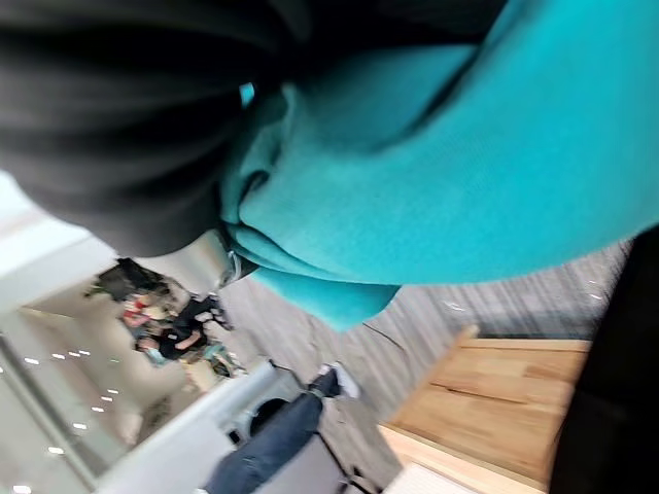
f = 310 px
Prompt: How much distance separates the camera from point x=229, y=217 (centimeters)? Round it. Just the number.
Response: 8

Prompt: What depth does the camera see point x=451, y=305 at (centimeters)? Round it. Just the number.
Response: 115

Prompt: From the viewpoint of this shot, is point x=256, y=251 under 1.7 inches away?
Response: no

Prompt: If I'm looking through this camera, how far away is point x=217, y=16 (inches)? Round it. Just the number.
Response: 2

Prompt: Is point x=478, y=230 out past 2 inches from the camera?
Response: yes

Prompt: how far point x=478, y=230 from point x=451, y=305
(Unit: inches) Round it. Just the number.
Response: 46

